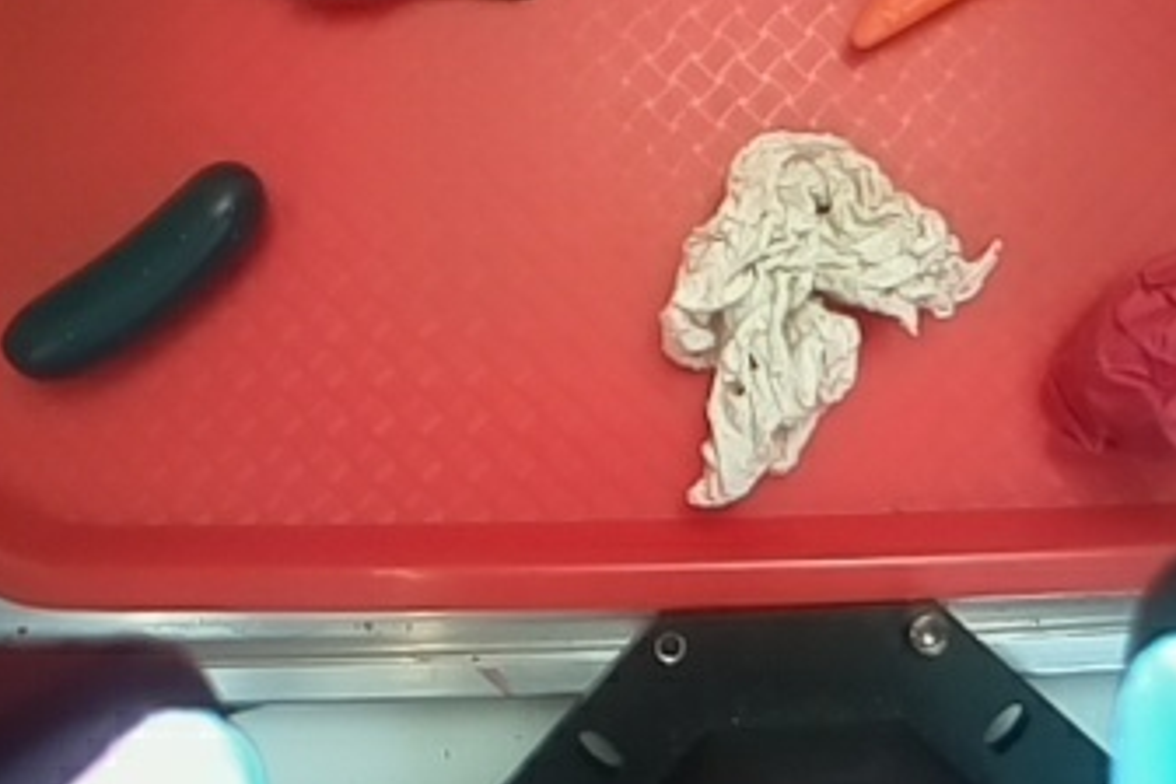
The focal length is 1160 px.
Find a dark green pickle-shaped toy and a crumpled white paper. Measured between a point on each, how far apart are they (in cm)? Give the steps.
Dark green pickle-shaped toy: pixel (134, 274), depth ≈ 26.7 cm
Crumpled white paper: pixel (806, 295), depth ≈ 26.4 cm
Offset across the image ≈ 15.7 cm
Depth offset = 26.7 − 26.4 = 0.3 cm
Total distance = √(offset across the image² + depth offset²) = √(15.7² + 0.3²) = 15.7 cm
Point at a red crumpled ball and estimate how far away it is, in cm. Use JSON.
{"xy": [1170, 365], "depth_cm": 25.0}
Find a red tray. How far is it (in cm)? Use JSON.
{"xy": [691, 547], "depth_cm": 26.8}
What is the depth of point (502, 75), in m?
0.29
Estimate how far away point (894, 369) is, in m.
0.28
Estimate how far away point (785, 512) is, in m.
0.28
